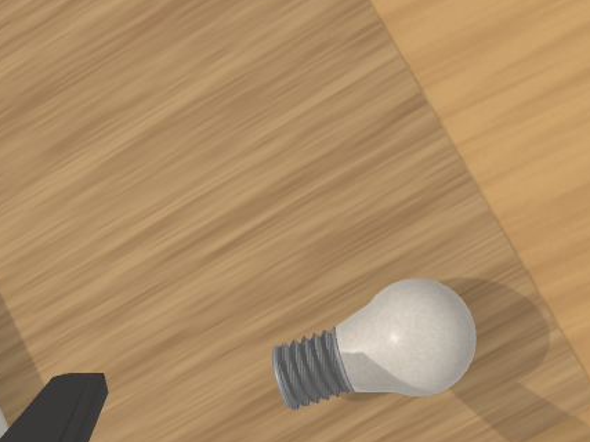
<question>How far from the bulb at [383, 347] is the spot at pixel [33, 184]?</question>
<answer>0.089 meters</answer>
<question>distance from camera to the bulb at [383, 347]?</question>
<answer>0.145 meters</answer>
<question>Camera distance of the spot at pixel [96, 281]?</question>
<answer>0.176 meters</answer>
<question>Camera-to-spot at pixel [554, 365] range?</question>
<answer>0.161 meters</answer>
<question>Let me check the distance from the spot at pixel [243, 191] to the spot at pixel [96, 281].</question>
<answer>0.040 meters</answer>
